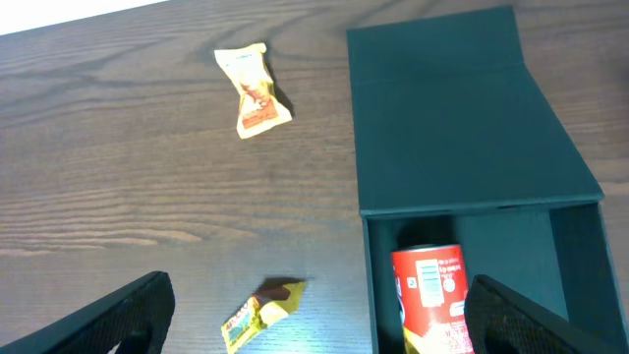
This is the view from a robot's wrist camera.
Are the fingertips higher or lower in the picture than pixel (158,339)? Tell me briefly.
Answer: In the picture, the fingertips appear higher than pixel (158,339).
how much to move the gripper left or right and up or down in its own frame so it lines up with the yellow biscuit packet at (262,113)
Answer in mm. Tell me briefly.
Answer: Go 64 mm to the left and 27 mm down.
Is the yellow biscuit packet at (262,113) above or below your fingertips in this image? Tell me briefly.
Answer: In the image, the yellow biscuit packet at (262,113) is above the fingertips.
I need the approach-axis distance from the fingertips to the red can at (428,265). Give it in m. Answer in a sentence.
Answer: Along where the gripper points, the separation between its tips and the red can at (428,265) is 0.146 m.
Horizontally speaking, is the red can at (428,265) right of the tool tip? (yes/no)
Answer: yes
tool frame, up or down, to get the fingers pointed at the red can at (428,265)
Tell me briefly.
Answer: You'd move down.
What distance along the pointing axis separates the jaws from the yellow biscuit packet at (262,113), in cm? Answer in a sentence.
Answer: The along-axis distance from the fingertips to the yellow biscuit packet at (262,113) works out to 30.2 cm.
